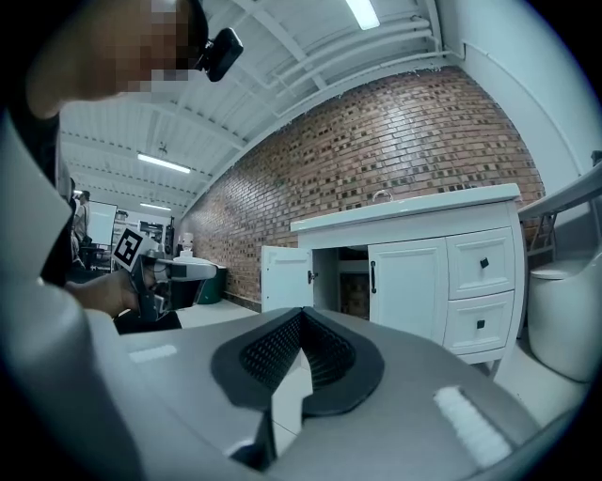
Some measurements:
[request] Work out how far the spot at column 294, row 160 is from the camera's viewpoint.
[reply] about 1.4 metres
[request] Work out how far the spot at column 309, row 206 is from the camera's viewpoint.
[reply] about 1.2 metres
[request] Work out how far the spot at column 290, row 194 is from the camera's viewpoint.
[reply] about 1.4 metres
